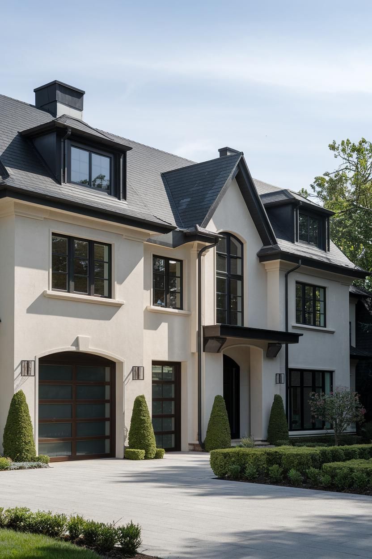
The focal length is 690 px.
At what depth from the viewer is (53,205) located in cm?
1692

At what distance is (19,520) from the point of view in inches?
311

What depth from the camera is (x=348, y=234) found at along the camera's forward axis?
30484mm

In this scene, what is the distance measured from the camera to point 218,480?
13.3 metres

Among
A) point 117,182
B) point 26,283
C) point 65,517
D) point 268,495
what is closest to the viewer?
point 65,517

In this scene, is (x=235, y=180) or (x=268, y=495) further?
(x=235, y=180)

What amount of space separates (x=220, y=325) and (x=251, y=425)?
4.80 metres

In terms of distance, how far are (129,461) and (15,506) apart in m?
8.07

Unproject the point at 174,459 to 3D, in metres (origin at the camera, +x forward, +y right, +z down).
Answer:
(18.19, -0.30, 4.76)

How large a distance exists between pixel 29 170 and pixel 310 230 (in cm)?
1390

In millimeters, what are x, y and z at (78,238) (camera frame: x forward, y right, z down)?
(18094, -2830, -1065)

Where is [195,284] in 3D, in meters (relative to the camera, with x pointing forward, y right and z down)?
(21.70, 0.29, 0.15)

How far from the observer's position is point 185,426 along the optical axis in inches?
837

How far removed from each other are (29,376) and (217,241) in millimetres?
8160

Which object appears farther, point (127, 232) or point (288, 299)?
point (288, 299)

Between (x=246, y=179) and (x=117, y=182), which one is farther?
(x=246, y=179)

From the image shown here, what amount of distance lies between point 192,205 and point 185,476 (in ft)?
35.5

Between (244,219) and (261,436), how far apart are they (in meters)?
7.48

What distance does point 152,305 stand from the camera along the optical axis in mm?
20531

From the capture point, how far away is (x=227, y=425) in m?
20.9

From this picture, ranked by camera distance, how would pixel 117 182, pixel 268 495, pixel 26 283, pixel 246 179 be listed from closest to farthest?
pixel 268 495, pixel 26 283, pixel 117 182, pixel 246 179

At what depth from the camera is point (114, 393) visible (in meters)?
18.9

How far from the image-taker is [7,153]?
691 inches
